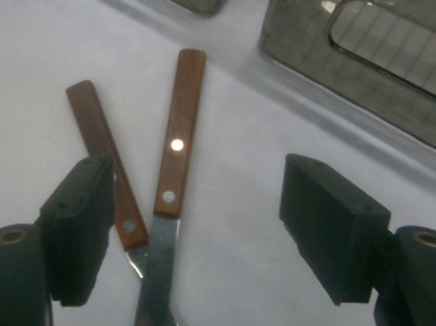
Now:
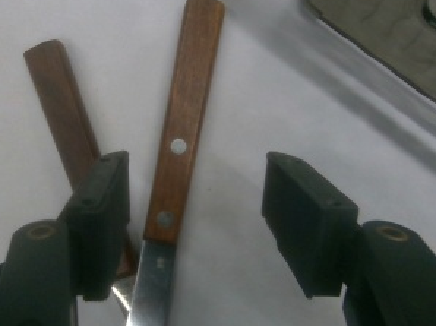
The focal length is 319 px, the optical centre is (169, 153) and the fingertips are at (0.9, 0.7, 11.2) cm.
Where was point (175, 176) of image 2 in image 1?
[176, 166]
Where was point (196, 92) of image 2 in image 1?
[188, 108]
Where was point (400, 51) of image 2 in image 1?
[331, 76]
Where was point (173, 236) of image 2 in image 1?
[176, 210]
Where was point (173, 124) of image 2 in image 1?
[172, 131]
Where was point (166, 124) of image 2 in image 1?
[167, 132]
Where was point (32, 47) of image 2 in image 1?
[71, 85]
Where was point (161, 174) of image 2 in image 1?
[165, 166]
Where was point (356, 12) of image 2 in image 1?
[298, 53]
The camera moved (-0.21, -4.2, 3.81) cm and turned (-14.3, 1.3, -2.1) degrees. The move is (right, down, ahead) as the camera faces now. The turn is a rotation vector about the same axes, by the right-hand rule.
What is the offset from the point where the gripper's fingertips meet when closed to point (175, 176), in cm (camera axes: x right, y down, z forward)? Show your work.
Same point in image 1: (176, 166)
Lens distortion: small
Without the rotation = (176, 166) rotated by (14.3, -1.3, 2.1) degrees = (170, 86)
Parallax in y = 86 - 176 = -90 px
Pixels from centre = 86 - 153 = -67 px
Depth = (focal length · move down - pixels from centre · move ahead) / parallax = (319 · (-4.2) - (-67) · 3.81) / (-90) = (-1339.8 - (-255.27)) / (-90) = -1084.53 / (-90) = 12.1 cm
Right of the camera = (x - centre x) · depth / focal length = (175 - 169) · 12.1 / 319 = 0.2 cm
Down from the camera = (y - centre y) · depth / focal length = (176 - 153) · 12.1 / 319 = 0.9 cm
Offset = (right, down, depth) - fingertips = (0.2, 0.9, 12.1) - (0.9, 0.7, 11.2) = (-0.7, 0.2, 0.9) cm
Between the fingers? maybe
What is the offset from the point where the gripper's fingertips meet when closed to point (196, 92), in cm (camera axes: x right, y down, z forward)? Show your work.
Same point in image 1: (188, 108)
Lens distortion: small
Without the rotation = (188, 108) rotated by (14.3, -1.3, 2.1) degrees = (185, 23)
Parallax in y = 23 - 92 = -69 px
Pixels from centre = 23 - 153 = -130 px
Depth = (focal length · move down - pixels from centre · move ahead) / parallax = (319 · (-4.2) - (-130) · 3.81) / (-69) = (-1339.8 - (-495.3)) / (-69) = -844.5 / (-69) = 12.2 cm
Right of the camera = (x - centre x) · depth / focal length = (196 - 169) · 12.2 / 319 = 1.0 cm
Down from the camera = (y - centre y) · depth / focal length = (92 - 153) · 12.2 / 319 = -2.3 cm
Offset = (right, down, depth) - fingertips = (1.0, -2.3, 12.2) - (0.9, 0.7, 11.2) = (0.1, -3.0, 1.0) cm
Between the fingers? no
